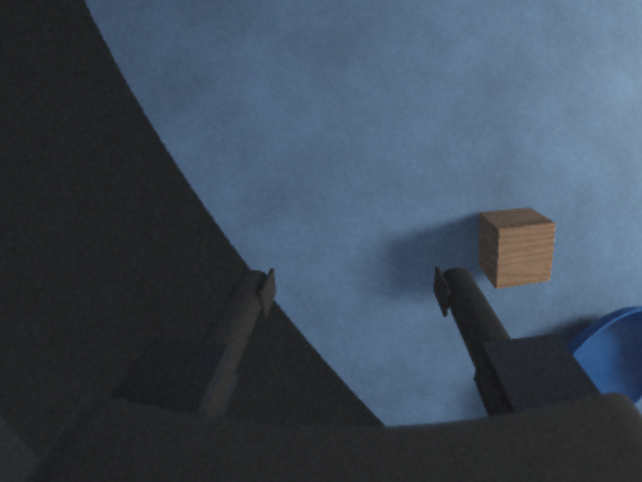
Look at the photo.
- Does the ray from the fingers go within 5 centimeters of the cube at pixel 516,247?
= no
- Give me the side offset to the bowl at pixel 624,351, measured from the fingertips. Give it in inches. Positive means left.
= -10.9
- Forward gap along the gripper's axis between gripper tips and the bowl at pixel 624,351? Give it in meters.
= 0.095
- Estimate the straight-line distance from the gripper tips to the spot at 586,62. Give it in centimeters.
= 23.4
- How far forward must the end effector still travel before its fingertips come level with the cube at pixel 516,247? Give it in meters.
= 0.070
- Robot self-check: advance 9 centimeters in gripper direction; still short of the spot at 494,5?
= yes
